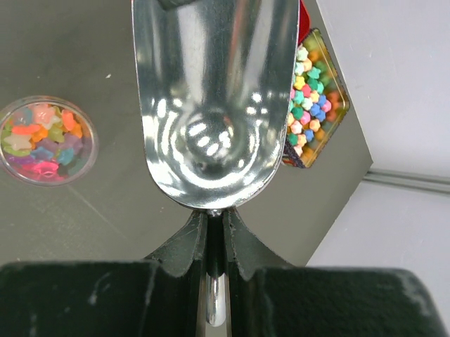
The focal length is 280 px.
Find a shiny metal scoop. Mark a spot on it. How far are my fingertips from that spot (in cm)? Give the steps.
Where the fingertips would meet: at (218, 208), depth ≈ 14.9 cm
Shiny metal scoop: at (216, 59), depth ≈ 11.7 cm
Forward = object depth − fingertip depth = 11.7 − 14.9 = -3.2 cm
Right of the fingertips ≈ 0.0 cm
Down from the fingertips ≈ -6.8 cm
Total distance = √(forward² + right² + down²) = √((-3.2)² + 0.0² + (-6.8)²) = 7.5 cm
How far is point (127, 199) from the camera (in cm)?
35.4
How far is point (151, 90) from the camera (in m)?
0.12
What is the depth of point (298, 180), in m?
0.54
